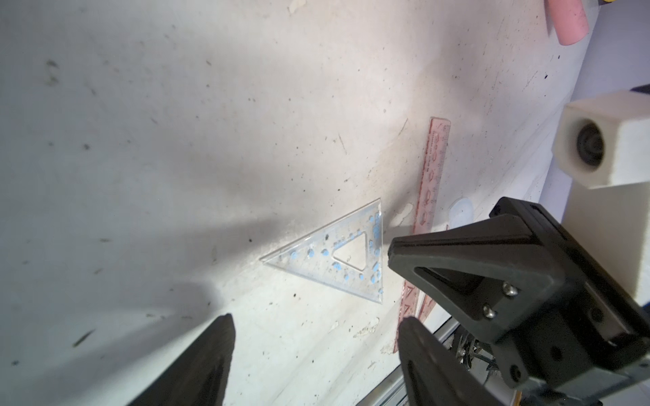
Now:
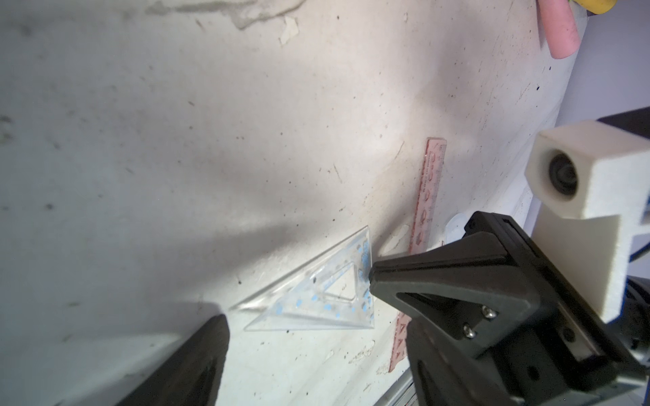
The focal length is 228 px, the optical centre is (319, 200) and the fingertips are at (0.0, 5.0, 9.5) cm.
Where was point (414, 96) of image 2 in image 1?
[417, 74]
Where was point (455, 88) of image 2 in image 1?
[459, 69]
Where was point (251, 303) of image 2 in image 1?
[261, 261]
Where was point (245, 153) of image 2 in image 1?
[257, 115]
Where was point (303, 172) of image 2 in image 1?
[310, 139]
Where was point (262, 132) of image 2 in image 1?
[271, 96]
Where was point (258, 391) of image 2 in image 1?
[266, 351]
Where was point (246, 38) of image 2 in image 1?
[258, 5]
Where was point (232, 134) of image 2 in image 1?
[244, 95]
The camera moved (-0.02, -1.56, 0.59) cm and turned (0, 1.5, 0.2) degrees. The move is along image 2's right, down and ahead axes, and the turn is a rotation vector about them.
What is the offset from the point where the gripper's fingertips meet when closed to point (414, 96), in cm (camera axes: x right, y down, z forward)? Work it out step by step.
Same point in image 1: (417, 74)
Lens distortion: small
Corrected for the turn = (417, 74) rotated by (0, -1.5, -0.2) degrees = (410, 75)
Shift in y = 75 − 96 = -21 px
Pixels from centre = 75 − 200 = -125 px
Depth = (focal length × move down − pixels from centre × move ahead) ÷ shift = (228 × (-1.56) − (-125) × 0.59) ÷ (-21) = (-355.68 − (-73.75)) ÷ (-21) = -281.93 ÷ (-21) = 13.4 cm
Right of the camera ≈ 5.6 cm
Down from the camera ≈ -5.7 cm
From the fingertips = (right, down, depth) − fingertips = (5.6, -5.7, 13.4) − (0.0, 5.0, 9.5) = (5.6, -10.7, 3.9) cm
Between the fingers? no
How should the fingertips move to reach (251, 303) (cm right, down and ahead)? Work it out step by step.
Same point in image 1: (261, 261)
Lens distortion: small
Corrected for the turn = (261, 261) rotated by (0, -1.5, -0.2) degrees = (255, 262)
Shift in y = 262 − 303 = -41 px
Pixels from centre = 262 − 200 = 62 px
Depth = (focal length × move down − pixels from centre × move ahead) ÷ shift = (228 × (-1.56) − 62 × 0.59) ÷ (-41) = (-355.68 − 36.58) ÷ (-41) = -392.26 ÷ (-41) = 9.6 cm
Right of the camera ≈ -2.9 cm
Down from the camera ≈ 4.1 cm
From the fingertips = (right, down, depth) − fingertips = (-2.9, 4.1, 9.6) − (0.0, 5.0, 9.5) = (-2.9, -0.9, 0.1) cm
Between the fingers? maybe
